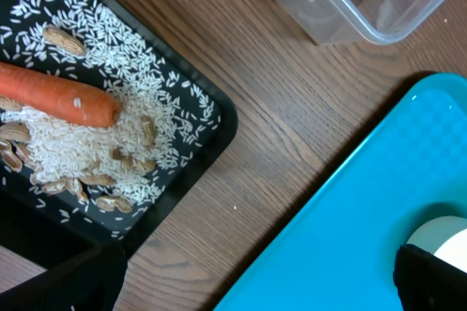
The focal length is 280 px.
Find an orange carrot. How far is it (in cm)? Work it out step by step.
Location: (51, 89)
Opposite edges: (42, 110), (52, 76)
Span in the image = sqrt((52 - 42)**2 + (110 - 76)**2) = 35 px
Real span ~ 2.6 cm
Depth = focal length * real span / span in the image = 280 * 2.6 / 35 = 20.8 cm
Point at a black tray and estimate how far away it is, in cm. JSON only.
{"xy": [199, 163], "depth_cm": 24.5}
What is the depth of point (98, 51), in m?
0.217
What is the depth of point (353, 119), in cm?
27.3
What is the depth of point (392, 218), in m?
0.305
